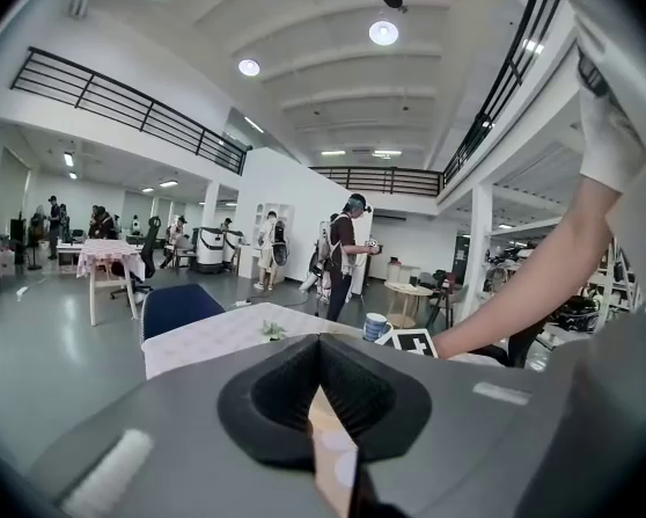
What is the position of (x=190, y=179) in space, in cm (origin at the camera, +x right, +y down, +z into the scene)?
(-363.7, -214.4, 379.1)

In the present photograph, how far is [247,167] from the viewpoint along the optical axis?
177.73 inches

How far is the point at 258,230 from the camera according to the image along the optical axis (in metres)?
4.17

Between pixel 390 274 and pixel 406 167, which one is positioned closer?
pixel 390 274

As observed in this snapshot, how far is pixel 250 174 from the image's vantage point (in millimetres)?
4452

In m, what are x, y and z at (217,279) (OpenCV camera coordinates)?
(-2.252, 0.469, 3.381)

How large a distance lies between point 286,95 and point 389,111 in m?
3.73

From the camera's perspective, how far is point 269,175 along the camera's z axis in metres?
4.24

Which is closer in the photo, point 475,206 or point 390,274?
point 475,206

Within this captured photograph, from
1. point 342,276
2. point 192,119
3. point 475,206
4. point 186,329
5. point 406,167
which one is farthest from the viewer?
point 406,167

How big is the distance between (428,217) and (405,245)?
1228mm

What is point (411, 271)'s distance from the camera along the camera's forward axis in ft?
17.98

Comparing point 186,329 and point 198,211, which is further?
point 198,211

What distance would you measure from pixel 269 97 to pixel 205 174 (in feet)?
12.89

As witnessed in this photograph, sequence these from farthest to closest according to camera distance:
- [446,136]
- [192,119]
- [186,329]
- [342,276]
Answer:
[446,136]
[192,119]
[342,276]
[186,329]

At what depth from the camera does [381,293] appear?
4.38 m

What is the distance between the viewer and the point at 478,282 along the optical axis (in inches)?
81.95

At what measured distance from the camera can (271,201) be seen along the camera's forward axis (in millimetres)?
4238

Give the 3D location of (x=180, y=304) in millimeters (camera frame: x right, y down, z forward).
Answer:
(-605, 202, 611)

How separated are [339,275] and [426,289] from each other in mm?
1238

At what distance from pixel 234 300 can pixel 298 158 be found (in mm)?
6982

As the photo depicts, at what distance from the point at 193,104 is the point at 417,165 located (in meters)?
8.93

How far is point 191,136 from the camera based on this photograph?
9.847 ft
